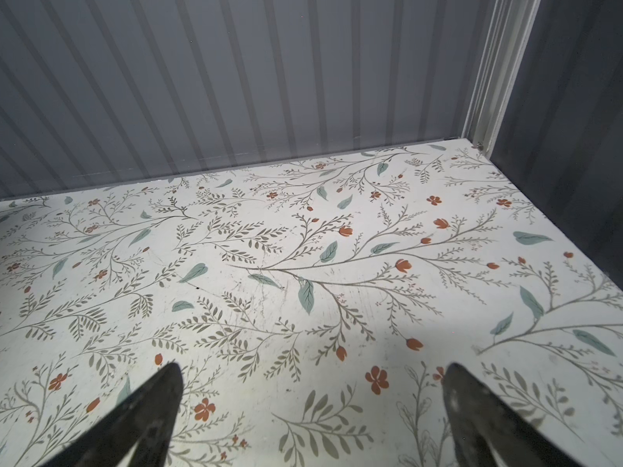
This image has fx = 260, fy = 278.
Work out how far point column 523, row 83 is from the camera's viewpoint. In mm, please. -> About 343 mm
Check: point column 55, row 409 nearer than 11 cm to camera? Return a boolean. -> False
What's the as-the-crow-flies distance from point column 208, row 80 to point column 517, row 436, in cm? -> About 46.5 cm
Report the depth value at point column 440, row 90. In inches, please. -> About 15.9 in
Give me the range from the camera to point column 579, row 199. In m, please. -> About 0.276 m
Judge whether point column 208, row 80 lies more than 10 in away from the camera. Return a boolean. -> True
